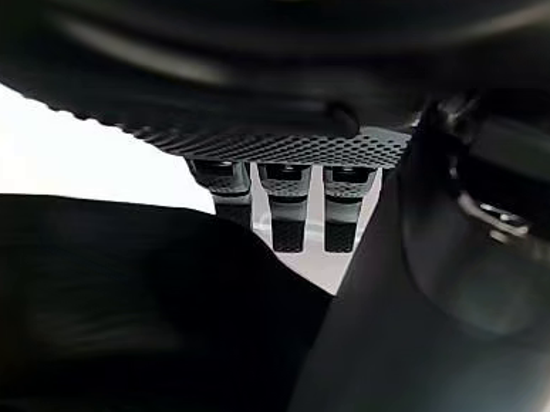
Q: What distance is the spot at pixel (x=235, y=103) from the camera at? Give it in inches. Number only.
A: 2.7
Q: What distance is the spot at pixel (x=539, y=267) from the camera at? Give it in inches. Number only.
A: 2.1
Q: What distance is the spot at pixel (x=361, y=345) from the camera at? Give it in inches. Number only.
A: 2.8
